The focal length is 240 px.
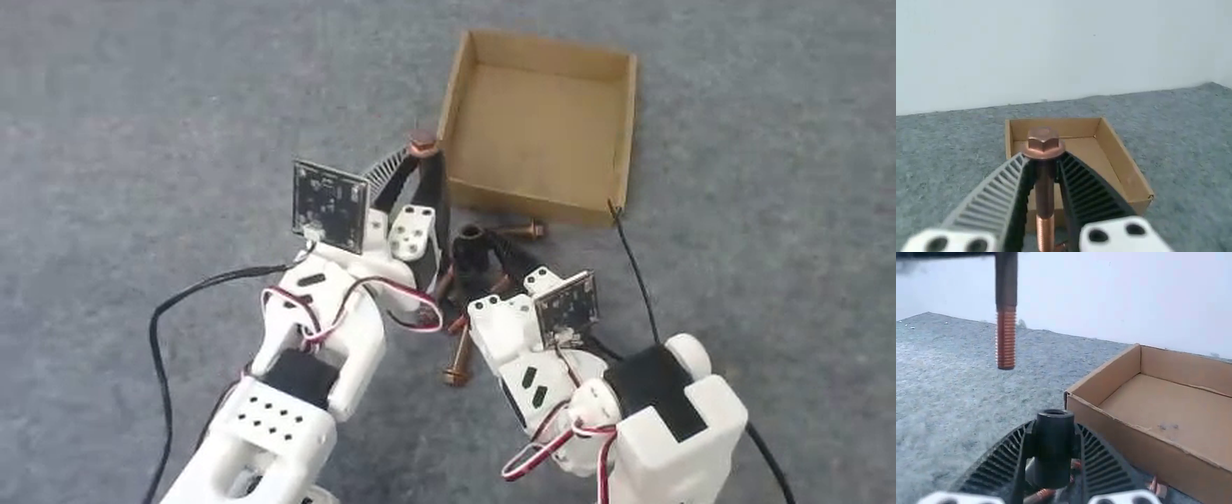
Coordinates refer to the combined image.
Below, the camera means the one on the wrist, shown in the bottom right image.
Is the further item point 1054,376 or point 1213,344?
point 1213,344

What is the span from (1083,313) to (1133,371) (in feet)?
0.664

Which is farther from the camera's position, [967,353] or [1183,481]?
[967,353]

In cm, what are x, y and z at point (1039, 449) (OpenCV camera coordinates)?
(-1.5, 3.5, 11.7)

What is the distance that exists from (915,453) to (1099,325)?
375 mm

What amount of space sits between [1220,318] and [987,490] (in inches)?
16.72

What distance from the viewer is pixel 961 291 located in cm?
59.5

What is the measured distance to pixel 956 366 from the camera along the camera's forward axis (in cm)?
37.2

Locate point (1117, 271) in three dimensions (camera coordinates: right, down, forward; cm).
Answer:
(8.5, -18.7, 41.6)

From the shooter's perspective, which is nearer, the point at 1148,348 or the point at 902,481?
the point at 902,481

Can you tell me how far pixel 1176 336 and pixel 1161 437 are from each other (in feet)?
1.017

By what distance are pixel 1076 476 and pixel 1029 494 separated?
3.5cm

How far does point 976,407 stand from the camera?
0.887 feet

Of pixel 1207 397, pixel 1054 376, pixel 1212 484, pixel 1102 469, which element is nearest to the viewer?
pixel 1102 469

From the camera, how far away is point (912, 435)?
0.751 ft

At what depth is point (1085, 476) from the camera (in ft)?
0.280

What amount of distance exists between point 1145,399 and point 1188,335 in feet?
0.656

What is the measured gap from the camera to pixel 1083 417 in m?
0.205

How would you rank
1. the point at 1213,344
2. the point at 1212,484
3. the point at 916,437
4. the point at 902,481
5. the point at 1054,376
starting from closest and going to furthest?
the point at 1212,484
the point at 902,481
the point at 916,437
the point at 1054,376
the point at 1213,344

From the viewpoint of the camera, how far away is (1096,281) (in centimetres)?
43.9

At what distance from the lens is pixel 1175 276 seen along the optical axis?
0.381m

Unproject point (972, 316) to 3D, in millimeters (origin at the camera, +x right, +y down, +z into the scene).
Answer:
(-248, -159, 615)

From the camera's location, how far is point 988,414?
0.259 meters
